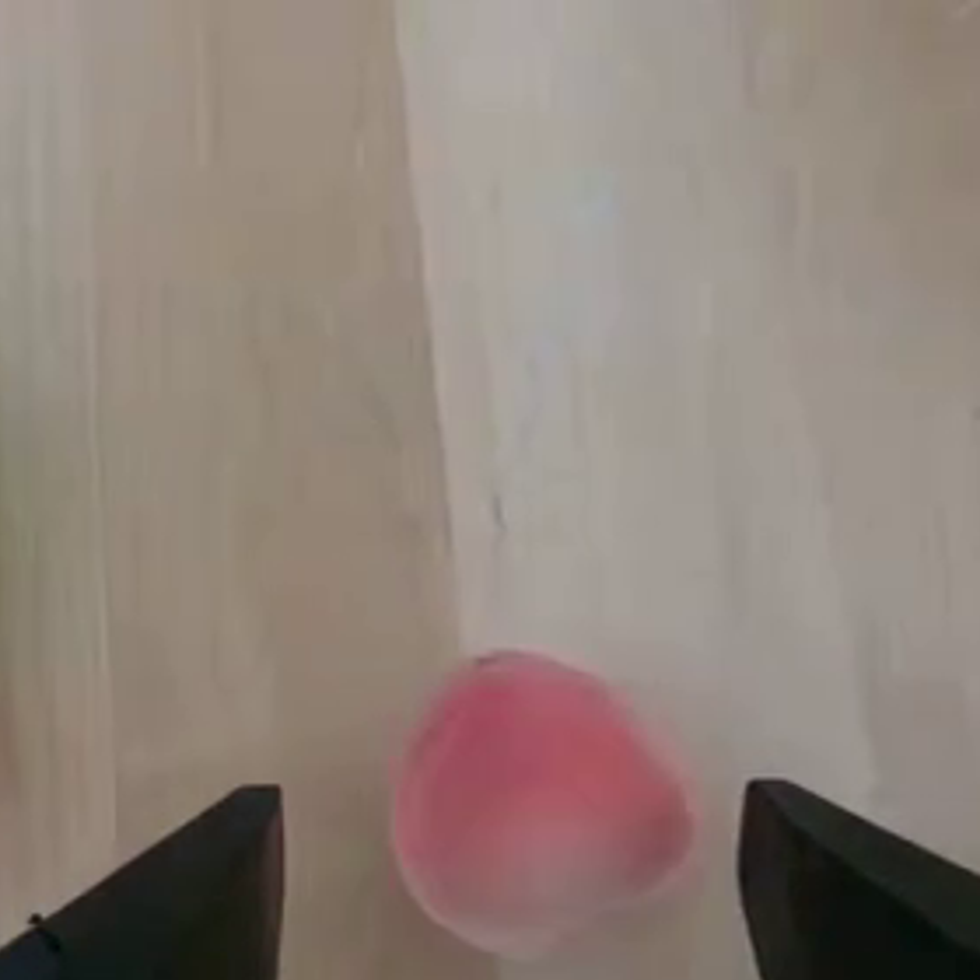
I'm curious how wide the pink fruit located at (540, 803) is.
3.3 cm
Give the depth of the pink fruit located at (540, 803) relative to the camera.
12.2 cm
